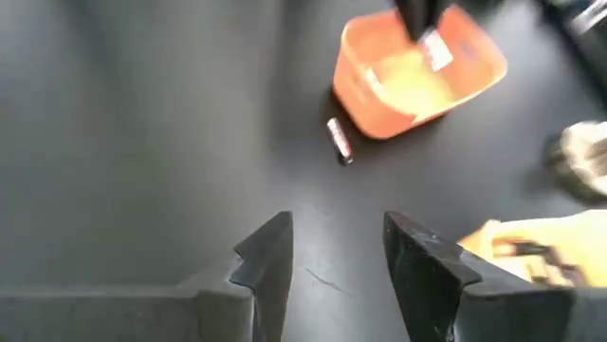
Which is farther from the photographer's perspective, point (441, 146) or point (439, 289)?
point (441, 146)

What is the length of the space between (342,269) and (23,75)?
32.3 cm

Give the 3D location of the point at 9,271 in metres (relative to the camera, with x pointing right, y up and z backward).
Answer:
(-0.196, -0.065, -0.202)

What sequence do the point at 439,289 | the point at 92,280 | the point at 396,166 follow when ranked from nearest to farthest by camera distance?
1. the point at 439,289
2. the point at 92,280
3. the point at 396,166

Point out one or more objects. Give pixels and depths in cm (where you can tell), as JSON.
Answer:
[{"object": "bare table", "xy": [142, 142]}, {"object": "loose dark battery", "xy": [339, 141], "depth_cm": 30.0}]

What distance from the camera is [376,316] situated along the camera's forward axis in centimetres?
23.9

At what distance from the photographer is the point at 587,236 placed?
25.3cm

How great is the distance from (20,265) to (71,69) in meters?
0.18

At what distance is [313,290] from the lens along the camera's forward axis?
233 millimetres

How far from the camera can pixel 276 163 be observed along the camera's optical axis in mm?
273

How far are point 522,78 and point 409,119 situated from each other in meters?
0.30

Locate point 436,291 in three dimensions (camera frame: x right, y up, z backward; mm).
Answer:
(31, -28, -71)

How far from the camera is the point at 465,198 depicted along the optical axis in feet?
1.00

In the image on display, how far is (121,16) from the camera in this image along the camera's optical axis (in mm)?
333

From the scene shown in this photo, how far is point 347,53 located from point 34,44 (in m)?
0.30

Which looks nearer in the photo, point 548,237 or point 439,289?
point 439,289

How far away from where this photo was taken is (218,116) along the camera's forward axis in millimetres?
287

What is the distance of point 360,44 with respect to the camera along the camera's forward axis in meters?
0.30
